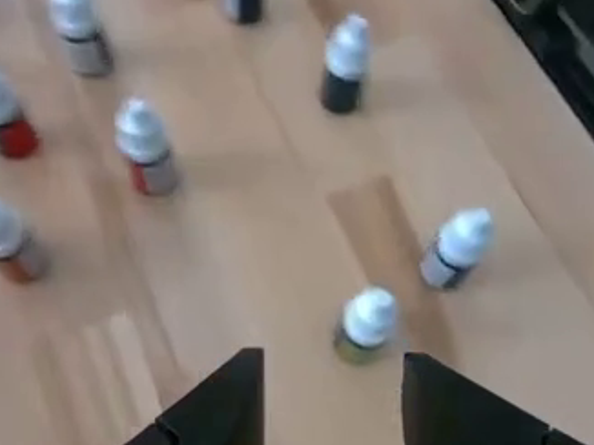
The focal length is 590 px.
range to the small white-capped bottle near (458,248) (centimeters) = 21.2
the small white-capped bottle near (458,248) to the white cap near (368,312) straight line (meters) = 0.045
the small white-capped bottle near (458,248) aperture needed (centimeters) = 1.8
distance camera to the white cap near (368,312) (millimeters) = 193
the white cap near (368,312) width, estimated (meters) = 0.018
